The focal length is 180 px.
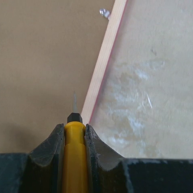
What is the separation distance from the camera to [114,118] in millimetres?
258

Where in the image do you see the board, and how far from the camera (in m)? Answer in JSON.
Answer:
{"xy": [4, 60], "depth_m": 0.263}

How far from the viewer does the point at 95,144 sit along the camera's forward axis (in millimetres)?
98

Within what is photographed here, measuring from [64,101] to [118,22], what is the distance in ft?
0.434

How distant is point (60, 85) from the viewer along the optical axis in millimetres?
254

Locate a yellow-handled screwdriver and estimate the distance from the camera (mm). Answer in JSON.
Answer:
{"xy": [74, 153], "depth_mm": 104}

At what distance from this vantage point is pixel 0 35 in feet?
0.860

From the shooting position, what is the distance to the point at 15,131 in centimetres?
26.7

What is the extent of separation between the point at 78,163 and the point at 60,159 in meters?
0.023

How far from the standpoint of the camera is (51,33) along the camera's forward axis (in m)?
0.252

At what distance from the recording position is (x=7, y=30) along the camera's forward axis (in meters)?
0.260

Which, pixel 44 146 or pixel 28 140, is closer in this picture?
pixel 44 146

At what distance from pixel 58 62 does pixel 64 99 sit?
0.055 metres

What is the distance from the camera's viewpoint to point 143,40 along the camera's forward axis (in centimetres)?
24.9

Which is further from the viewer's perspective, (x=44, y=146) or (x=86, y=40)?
(x=86, y=40)

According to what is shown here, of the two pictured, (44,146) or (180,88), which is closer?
(44,146)

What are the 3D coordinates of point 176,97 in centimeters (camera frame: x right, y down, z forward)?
(10.7, 0.1, 24.8)

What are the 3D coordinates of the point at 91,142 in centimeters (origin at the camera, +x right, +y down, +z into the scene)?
(-0.3, 2.6, 9.9)

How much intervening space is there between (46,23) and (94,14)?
0.073 meters
